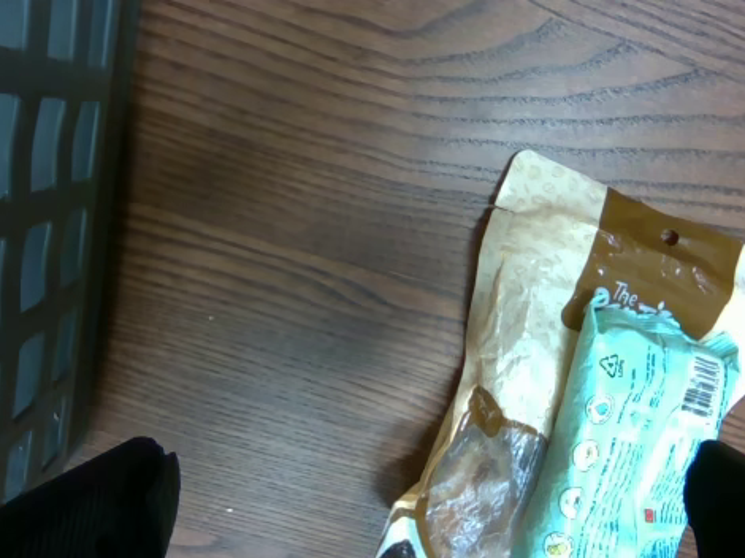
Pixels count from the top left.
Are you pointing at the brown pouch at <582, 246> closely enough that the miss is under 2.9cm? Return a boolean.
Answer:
False
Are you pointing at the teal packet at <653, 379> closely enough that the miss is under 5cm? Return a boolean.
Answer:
False
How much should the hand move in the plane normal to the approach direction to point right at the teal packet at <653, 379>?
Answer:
Right: 96mm, down: 51mm.
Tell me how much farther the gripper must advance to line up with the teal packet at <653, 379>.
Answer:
97mm.
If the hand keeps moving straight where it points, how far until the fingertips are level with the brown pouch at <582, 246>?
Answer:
128mm.
